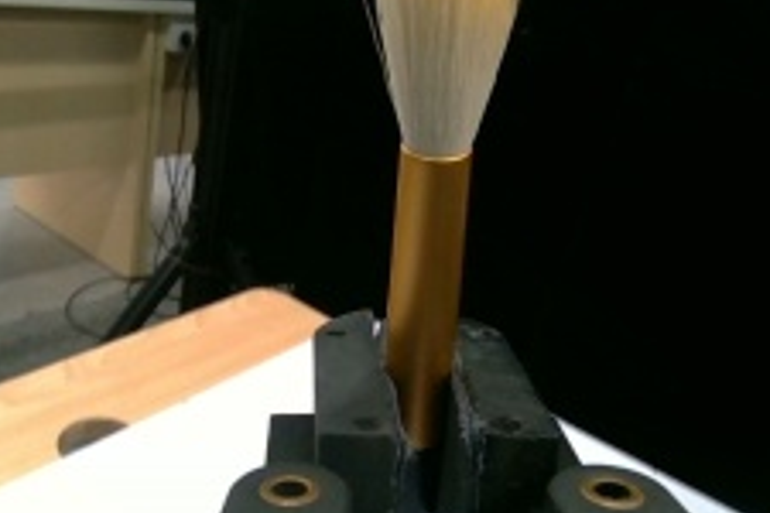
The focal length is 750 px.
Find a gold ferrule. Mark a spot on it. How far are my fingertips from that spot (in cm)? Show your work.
Where the fingertips would meet: at (393, 378), depth ≈ 11.2 cm
Gold ferrule: at (432, 203), depth ≈ 8.7 cm
Ahead = object depth − fingertip depth = 8.7 − 11.2 = -2.5 cm
Right of the fingertips ≈ 0.2 cm
Down from the fingertips ≈ -2.1 cm
Total distance = √(ahead² + right² + down²) = √((-2.5)² + 0.2² + (-2.1)²) = 3.3 cm
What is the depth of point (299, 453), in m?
0.091
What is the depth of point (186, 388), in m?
0.511
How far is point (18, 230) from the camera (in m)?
2.117
